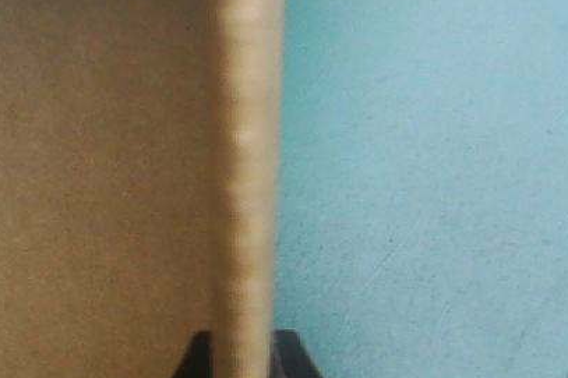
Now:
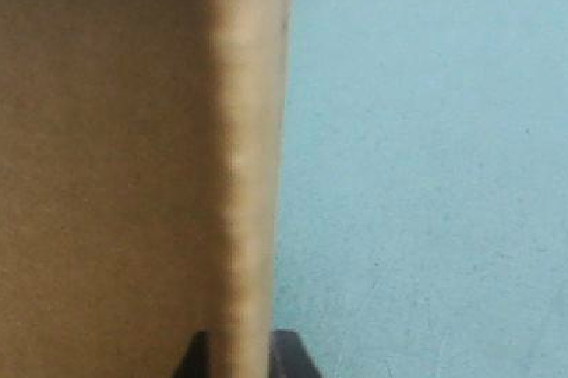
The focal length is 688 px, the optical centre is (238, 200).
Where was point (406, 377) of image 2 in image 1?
[404, 342]
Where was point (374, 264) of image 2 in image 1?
[388, 239]
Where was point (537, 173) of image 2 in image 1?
[554, 171]
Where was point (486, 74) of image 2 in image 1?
[517, 75]
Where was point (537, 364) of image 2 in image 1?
[529, 345]
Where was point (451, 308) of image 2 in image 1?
[454, 286]
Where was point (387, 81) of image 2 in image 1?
[422, 75]
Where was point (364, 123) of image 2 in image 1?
[396, 112]
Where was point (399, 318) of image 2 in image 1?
[405, 290]
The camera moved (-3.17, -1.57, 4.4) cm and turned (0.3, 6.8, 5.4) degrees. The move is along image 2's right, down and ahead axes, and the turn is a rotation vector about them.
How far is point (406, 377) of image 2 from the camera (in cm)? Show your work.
Match in image 1: (404, 342)
Lens distortion: small
Corrected for the turn = (404, 342) rotated by (-0.3, -6.8, -5.4) degrees = (332, 330)
Disparity in x = 332 - 406 = -74 px
Pixels from centre = 332 - 238 = 94 px
Depth = (focal length * move right - pixels from centre * move ahead) / disparity = (688 * (-3.17) - 94 * 4.4) / (-74) = (-2180.96 - 413.6) / (-74) = -2594.56 / (-74) = 35.1 cm
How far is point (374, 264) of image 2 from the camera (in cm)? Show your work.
Match in image 1: (388, 239)
Lens distortion: small
Corrected for the turn = (388, 239) rotated by (-0.3, -6.8, -5.4) degrees = (307, 232)
Disparity in x = 307 - 374 = -67 px
Pixels from centre = 307 - 238 = 69 px
Depth = (focal length * move right - pixels from centre * move ahead) / disparity = (688 * (-3.17) - 69 * 4.4) / (-67) = (-2180.96 - 303.6) / (-67) = -2484.56 / (-67) = 37.1 cm
